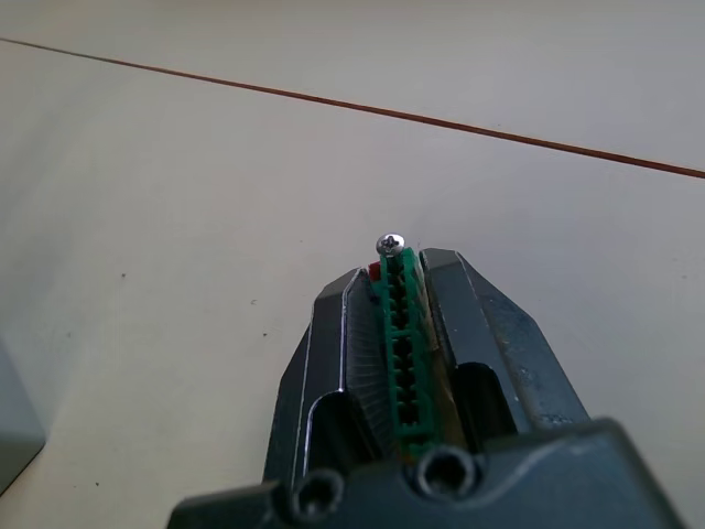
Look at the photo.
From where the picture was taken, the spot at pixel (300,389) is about 0.068m away.
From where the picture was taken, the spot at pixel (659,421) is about 0.084m away.
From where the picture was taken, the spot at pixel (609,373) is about 0.091m away.
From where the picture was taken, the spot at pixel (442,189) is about 0.132m away.
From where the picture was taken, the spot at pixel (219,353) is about 0.123m away.
